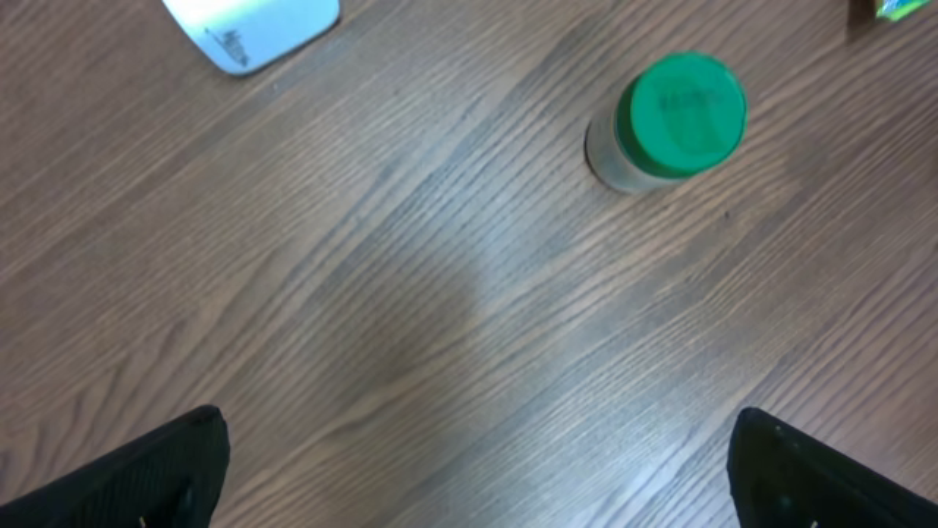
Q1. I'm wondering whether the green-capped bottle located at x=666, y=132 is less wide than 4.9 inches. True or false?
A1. True.

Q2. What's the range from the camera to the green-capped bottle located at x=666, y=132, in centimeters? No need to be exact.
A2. 26 centimeters.

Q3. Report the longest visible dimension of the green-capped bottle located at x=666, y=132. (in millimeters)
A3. 96 millimeters.

